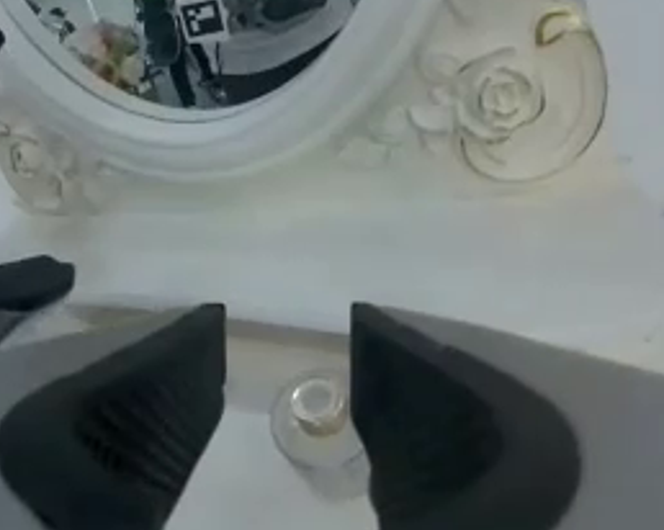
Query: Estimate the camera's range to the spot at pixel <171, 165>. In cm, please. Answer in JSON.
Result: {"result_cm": 32.2}
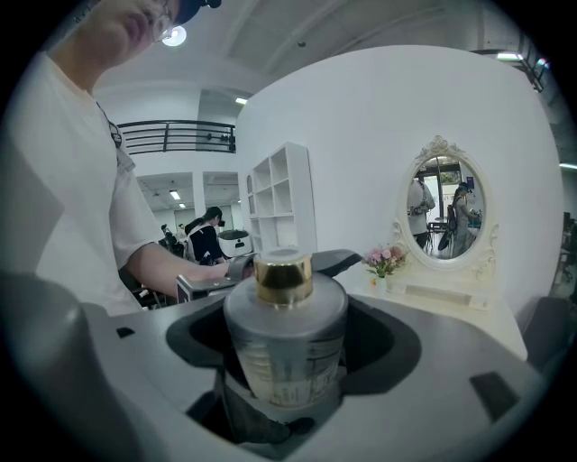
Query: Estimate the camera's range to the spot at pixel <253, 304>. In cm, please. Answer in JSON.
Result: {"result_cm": 8.1}
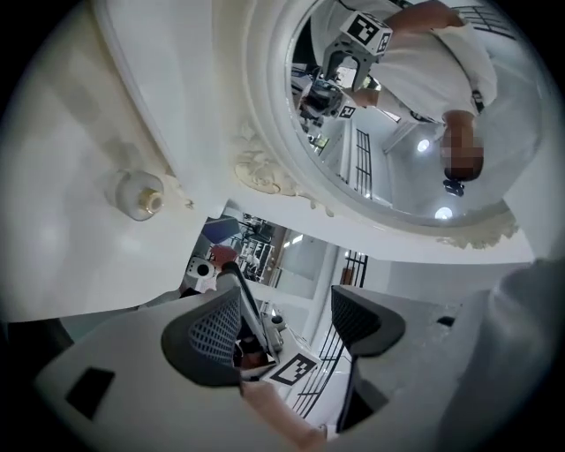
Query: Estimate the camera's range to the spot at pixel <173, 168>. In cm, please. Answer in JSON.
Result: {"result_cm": 14.6}
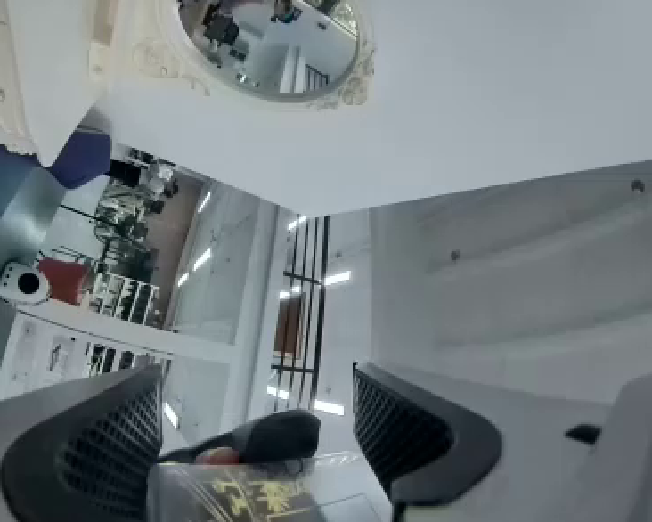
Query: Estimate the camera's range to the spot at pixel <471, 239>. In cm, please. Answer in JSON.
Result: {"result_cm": 437.4}
